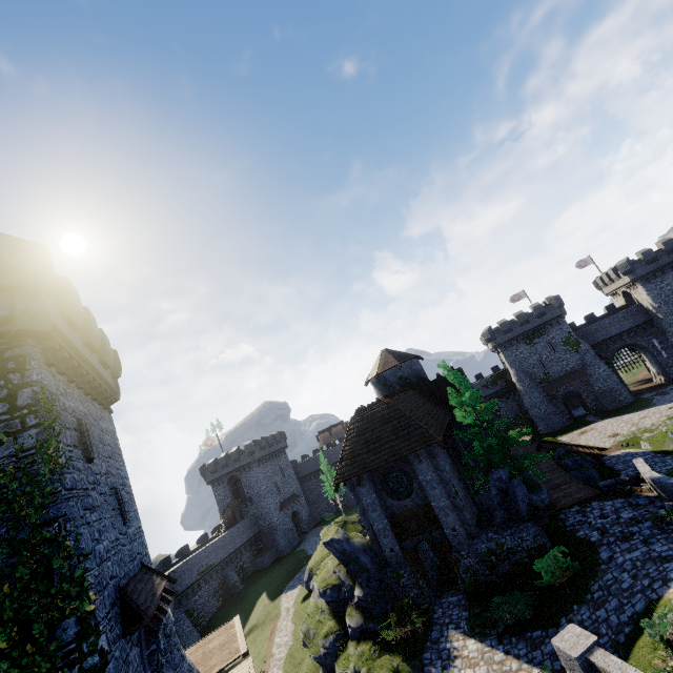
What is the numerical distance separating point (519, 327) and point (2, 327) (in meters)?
55.7

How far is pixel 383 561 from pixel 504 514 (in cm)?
740

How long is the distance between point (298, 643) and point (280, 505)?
98.8 feet

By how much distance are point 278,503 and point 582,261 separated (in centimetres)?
6428

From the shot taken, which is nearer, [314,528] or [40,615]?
[40,615]

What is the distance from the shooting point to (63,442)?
10352mm

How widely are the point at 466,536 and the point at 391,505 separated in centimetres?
419

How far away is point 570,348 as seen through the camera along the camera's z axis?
160ft

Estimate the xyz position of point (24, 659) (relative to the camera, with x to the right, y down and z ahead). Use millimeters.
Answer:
(-7235, 7504, 7809)

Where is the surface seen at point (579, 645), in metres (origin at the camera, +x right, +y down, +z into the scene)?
(7.36, 9.34, 10.18)

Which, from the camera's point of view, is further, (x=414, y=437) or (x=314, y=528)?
(x=314, y=528)

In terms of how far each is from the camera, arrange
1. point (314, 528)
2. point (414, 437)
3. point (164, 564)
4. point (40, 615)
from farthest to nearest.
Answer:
point (314, 528) > point (164, 564) > point (414, 437) > point (40, 615)

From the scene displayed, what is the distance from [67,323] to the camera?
1308 centimetres

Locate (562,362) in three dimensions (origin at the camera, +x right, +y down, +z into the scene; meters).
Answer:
(32.89, 3.76, 49.06)

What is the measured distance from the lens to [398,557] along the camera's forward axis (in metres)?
19.1

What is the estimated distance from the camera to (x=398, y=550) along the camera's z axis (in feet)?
62.9

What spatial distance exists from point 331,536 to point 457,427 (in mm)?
14956

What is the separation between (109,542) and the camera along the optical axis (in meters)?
11.6

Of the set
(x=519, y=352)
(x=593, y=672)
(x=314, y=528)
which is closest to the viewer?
(x=593, y=672)

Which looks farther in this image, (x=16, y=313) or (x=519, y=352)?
(x=519, y=352)

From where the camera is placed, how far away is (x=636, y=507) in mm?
15430

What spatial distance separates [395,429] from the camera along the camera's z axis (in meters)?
20.4

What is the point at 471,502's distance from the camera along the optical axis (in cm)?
2050
